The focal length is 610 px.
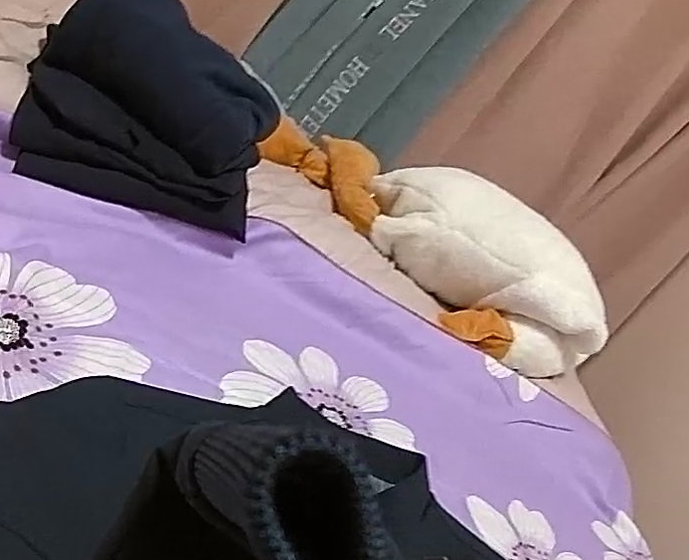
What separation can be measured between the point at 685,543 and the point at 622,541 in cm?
49.4

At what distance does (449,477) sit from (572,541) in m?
0.23

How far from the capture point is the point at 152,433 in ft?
1.32

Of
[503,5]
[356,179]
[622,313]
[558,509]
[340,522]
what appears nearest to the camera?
[340,522]

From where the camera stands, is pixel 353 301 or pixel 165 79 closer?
pixel 165 79

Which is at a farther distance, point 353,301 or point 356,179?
point 356,179

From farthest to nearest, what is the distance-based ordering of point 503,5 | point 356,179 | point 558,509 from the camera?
point 503,5, point 356,179, point 558,509

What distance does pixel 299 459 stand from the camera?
7.8 centimetres

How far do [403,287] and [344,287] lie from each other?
0.482 ft

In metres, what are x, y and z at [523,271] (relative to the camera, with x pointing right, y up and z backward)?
(0.281, 0.020, -0.947)

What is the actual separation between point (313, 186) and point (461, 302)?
33.7 centimetres

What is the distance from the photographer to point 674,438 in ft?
4.45

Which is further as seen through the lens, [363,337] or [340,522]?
[363,337]

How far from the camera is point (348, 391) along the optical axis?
2.225ft

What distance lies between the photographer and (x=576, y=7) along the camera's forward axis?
4.409 feet

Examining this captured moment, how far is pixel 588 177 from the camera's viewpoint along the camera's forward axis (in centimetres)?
154.9

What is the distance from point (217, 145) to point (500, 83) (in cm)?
96.9

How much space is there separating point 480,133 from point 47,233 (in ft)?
3.87

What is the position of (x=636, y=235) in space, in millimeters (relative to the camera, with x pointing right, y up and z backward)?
(827, 161, -1624)

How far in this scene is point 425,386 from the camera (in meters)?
0.82

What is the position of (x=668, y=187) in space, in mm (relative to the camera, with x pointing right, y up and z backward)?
(900, 305, -1562)

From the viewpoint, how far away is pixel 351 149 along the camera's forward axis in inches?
44.57

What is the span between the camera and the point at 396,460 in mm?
562
